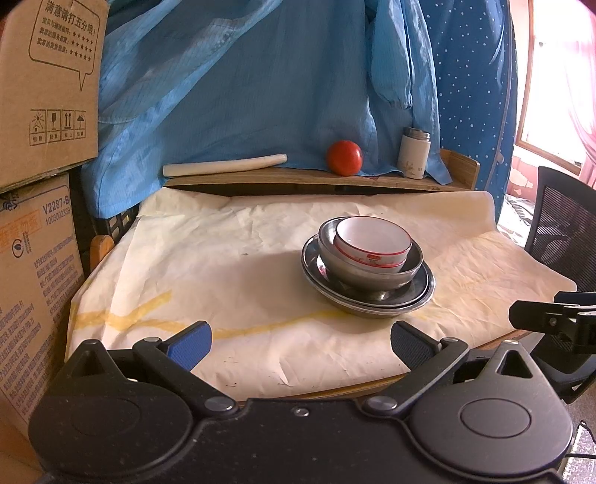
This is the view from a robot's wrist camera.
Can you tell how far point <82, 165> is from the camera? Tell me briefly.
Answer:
About 25.1 centimetres from the camera.
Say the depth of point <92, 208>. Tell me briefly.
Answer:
28.0 centimetres or so.
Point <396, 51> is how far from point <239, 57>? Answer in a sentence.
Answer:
It comes to 27.5 centimetres.
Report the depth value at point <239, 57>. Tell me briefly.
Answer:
Roughly 40.2 centimetres from the viewpoint.
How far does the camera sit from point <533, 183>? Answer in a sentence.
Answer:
That's 194.6 centimetres.
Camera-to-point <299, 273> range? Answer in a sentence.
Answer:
It's about 34.5 centimetres away.
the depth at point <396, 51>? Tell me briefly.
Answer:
Roughly 35.8 centimetres from the viewpoint.
